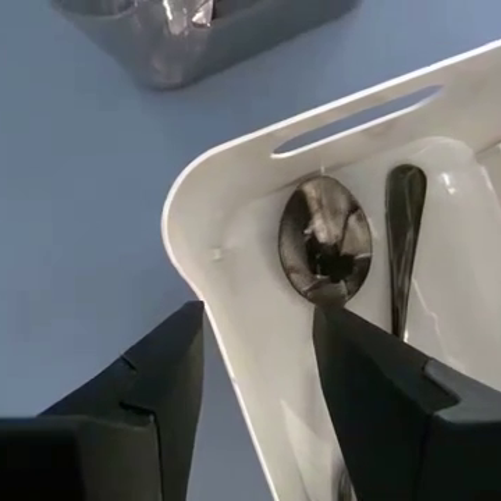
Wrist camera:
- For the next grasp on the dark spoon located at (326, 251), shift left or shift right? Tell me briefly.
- Pretty sure it's right.
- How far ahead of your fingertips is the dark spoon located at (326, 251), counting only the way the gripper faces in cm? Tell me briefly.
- 7.9 centimeters ahead.
